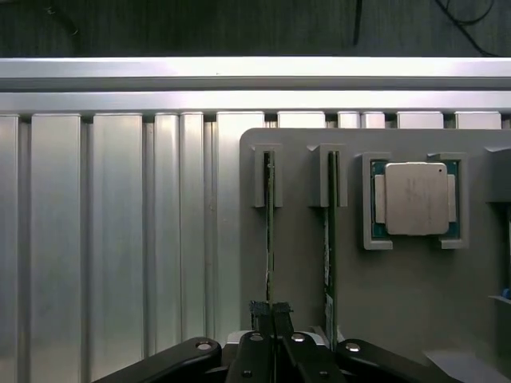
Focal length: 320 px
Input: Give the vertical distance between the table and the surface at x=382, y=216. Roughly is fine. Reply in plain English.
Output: Its height is 0.02 meters.
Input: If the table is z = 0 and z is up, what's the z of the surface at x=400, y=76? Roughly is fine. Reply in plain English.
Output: It's 0.00 meters up.
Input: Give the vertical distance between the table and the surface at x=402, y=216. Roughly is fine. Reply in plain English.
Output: Its height is 0.02 meters.
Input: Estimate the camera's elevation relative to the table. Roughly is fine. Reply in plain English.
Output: The camera is at 0.20 meters.
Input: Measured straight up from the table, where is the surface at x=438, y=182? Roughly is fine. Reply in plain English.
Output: It's 0.02 meters up.
